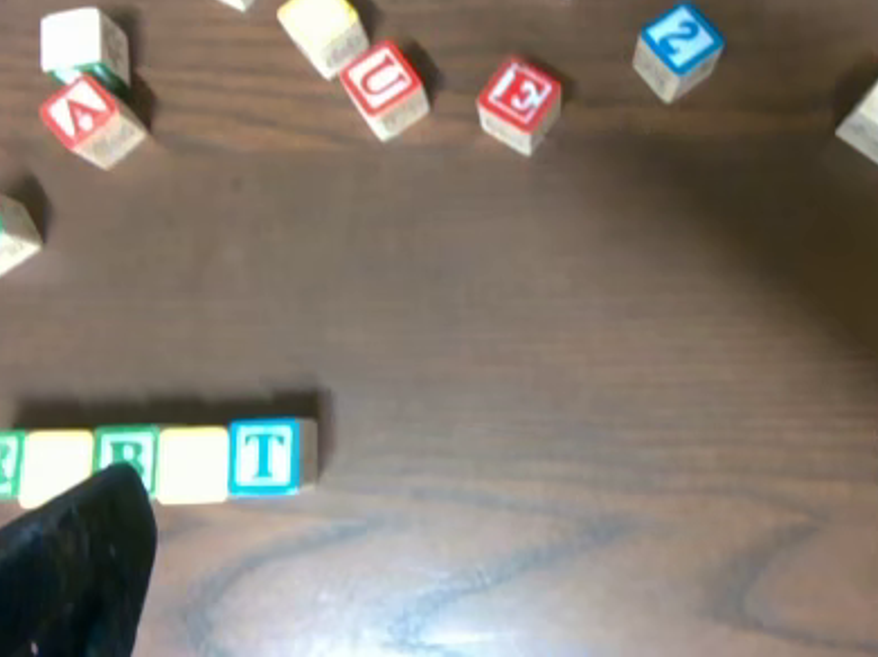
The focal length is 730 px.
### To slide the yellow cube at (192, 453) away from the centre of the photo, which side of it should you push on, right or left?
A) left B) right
B)

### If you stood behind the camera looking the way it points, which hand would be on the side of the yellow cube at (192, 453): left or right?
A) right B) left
B)

